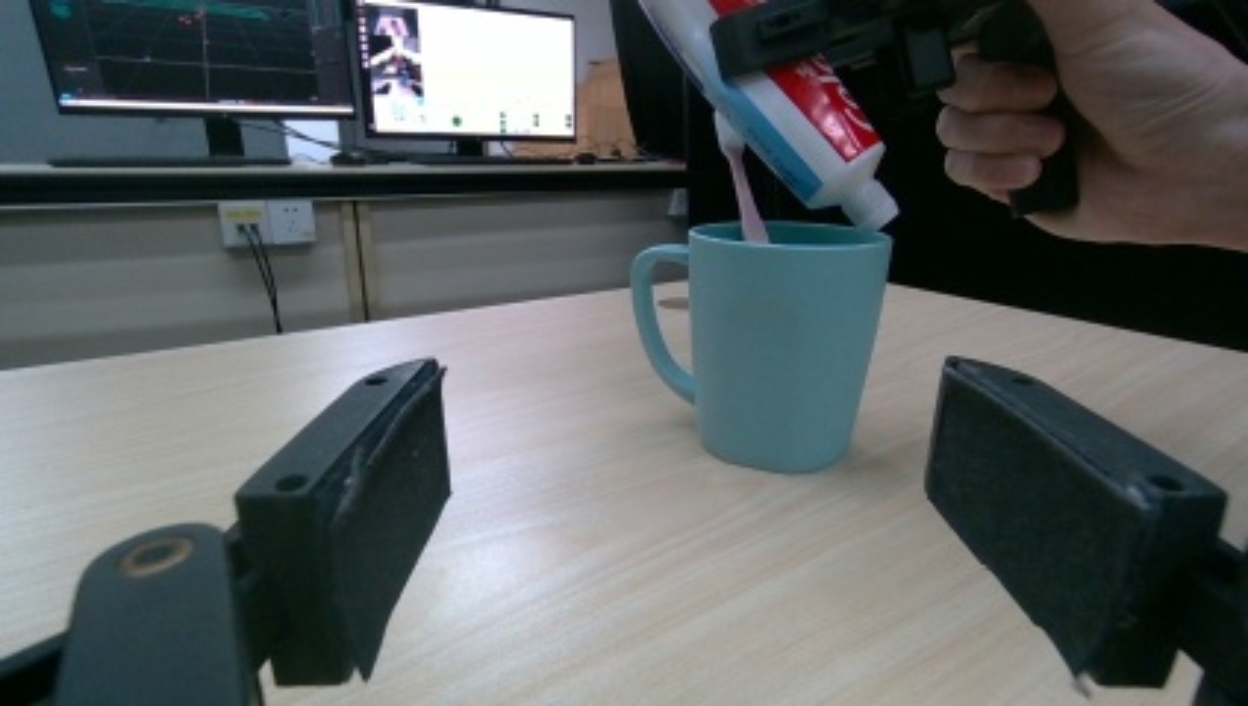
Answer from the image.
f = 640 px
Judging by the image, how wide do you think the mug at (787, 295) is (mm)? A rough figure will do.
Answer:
~110 millimeters
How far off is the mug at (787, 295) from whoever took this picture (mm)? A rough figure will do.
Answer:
~250 millimeters
